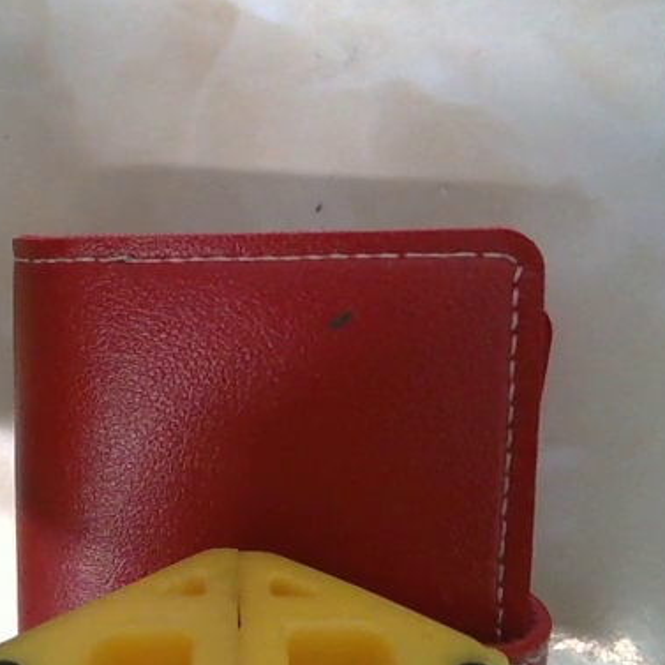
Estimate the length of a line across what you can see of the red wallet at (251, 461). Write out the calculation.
True span ~ 7.0 cm
Endpoints: (16, 461), (535, 461)
Span in pixels = 535 - 16 = 519 px
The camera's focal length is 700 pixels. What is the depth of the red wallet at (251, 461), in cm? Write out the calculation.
Depth = focal length * true span / span in pixels = 700 * 7.0 / 519 = 9.4 cm
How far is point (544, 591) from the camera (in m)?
0.100
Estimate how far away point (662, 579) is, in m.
0.095
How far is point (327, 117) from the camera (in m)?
0.099
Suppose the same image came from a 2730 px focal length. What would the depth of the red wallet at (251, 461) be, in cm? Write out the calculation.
Depth = focal length * true span / span in pixels = 2730 * 7.0 / 519 = 36.8 cm
